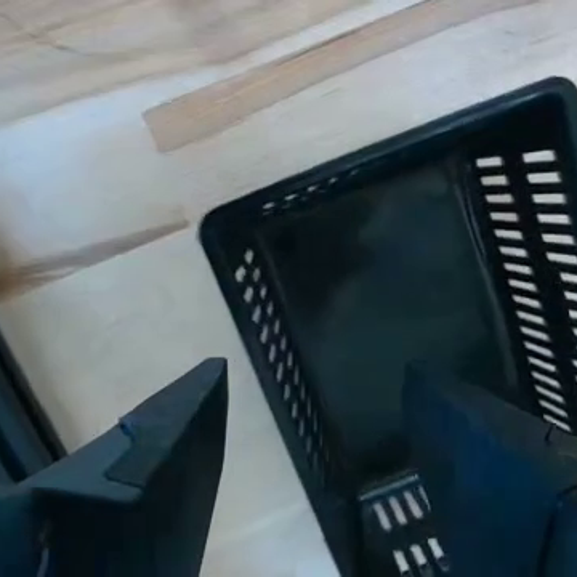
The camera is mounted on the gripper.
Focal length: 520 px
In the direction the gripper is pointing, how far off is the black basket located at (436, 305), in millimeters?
103 mm
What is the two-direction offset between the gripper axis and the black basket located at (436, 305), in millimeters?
right: 55 mm / down: 22 mm
